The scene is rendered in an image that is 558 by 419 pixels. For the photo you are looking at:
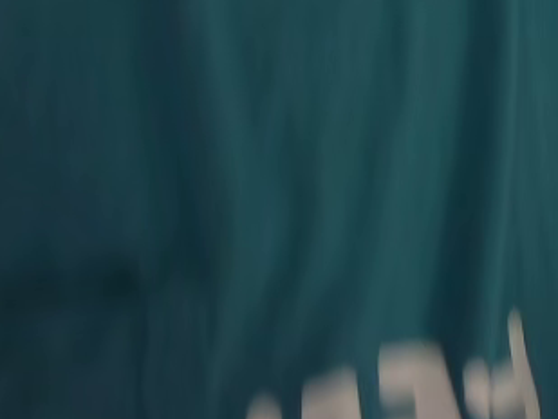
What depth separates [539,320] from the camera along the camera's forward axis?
40.1 centimetres

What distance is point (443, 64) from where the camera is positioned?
1.202 feet

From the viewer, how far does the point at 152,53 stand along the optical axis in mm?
262

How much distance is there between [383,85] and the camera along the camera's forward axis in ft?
1.119

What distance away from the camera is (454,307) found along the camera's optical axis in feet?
1.131

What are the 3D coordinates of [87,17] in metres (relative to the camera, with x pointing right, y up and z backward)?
(-0.043, 0.043, -0.249)

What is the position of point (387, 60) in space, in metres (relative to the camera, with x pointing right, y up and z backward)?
(0.034, 0.047, -0.344)

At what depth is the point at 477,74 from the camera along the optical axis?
37.5 cm

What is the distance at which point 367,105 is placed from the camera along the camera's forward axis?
332 millimetres

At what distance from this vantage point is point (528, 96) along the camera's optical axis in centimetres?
42.0

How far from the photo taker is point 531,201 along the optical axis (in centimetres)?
40.9

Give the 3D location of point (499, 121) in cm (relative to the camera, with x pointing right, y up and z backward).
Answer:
(7.5, 3.0, -37.1)
